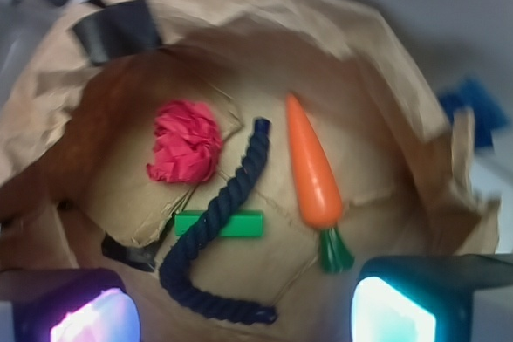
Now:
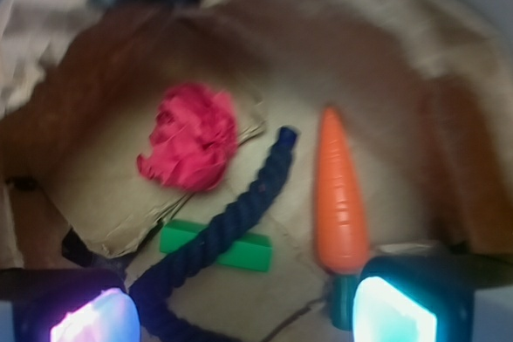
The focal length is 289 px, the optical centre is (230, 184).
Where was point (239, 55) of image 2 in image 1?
[211, 69]
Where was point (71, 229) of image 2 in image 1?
[106, 234]
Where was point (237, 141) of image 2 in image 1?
[222, 138]
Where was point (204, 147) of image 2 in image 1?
[194, 148]
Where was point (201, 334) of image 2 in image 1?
[223, 300]
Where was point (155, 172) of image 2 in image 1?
[160, 174]
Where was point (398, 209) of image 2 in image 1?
[366, 167]
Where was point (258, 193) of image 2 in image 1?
[243, 175]
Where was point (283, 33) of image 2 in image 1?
[239, 45]
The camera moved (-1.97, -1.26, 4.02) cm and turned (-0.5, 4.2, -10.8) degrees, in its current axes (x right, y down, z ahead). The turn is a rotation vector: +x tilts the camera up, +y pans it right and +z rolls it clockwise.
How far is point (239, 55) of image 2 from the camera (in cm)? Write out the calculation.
In image 1: (211, 69)
Lens distortion: small
Without the rotation = (211, 69) rotated by (0.5, -4.2, 10.8) degrees = (212, 62)
Shift in x = 212 - 239 = -27 px
Pixels from centre = 212 - 230 = -18 px
Depth = (focal length * move right - pixels from centre * move ahead) / shift = (289 * (-1.97) - (-18) * 4.02) / (-27) = (-569.33 - (-72.36)) / (-27) = -496.97 / (-27) = 18.4 cm
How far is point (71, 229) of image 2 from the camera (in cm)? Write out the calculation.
In image 1: (106, 234)
Lens distortion: small
Without the rotation = (106, 234) rotated by (0.5, -4.2, 10.8) degrees = (73, 206)
Shift in y = 206 - 229 = -23 px
Pixels from centre = 206 - 184 = 22 px
Depth = (focal length * move down - pixels from centre * move ahead) / shift = (289 * (-1.26) - 22 * 4.02) / (-23) = (-364.14 - 88.44) / (-23) = -452.58 / (-23) = 19.7 cm
